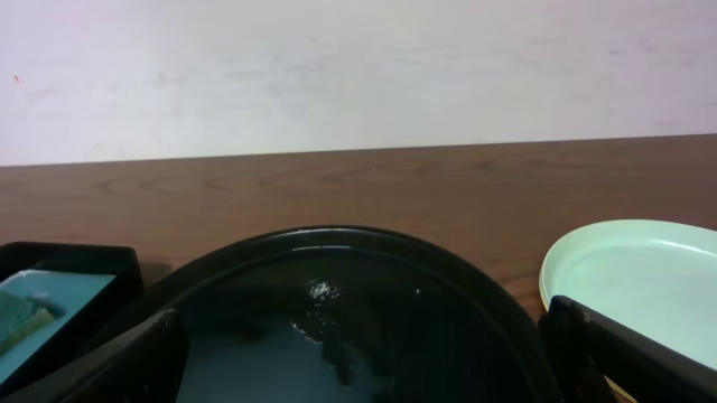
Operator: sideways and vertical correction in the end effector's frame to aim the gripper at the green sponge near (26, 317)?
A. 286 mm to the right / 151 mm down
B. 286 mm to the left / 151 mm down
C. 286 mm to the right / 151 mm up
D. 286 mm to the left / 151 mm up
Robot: B
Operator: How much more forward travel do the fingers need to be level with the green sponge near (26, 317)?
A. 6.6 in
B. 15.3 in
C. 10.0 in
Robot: A
